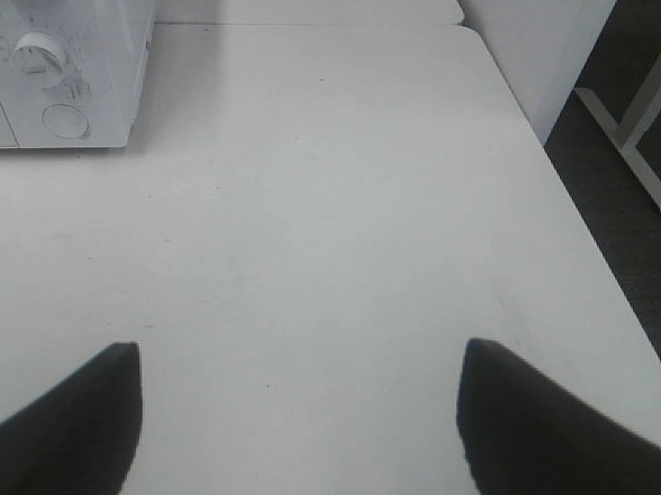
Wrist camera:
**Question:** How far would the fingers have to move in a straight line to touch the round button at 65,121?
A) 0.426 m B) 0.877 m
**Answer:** A) 0.426 m

